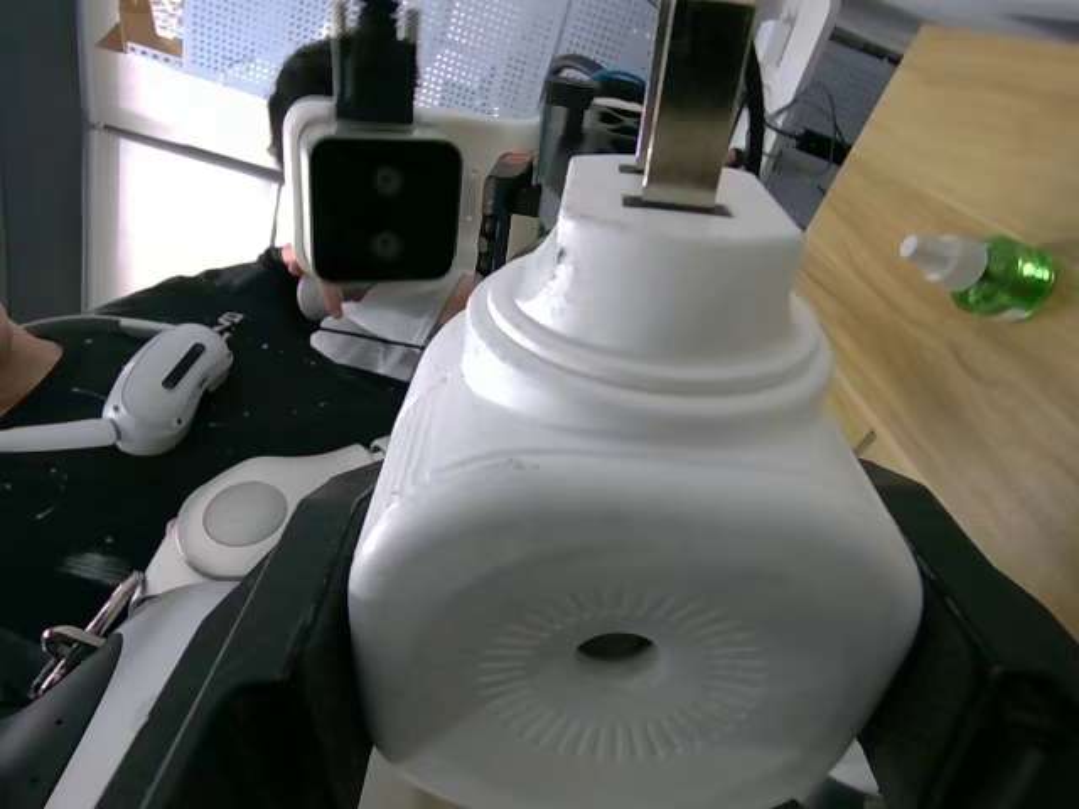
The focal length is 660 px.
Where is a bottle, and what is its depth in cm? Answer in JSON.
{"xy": [998, 278], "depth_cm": 36.4}
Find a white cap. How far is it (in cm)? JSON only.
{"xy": [953, 262], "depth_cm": 36.6}
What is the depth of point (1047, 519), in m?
0.331
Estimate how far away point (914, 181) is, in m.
0.501
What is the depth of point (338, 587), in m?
0.067
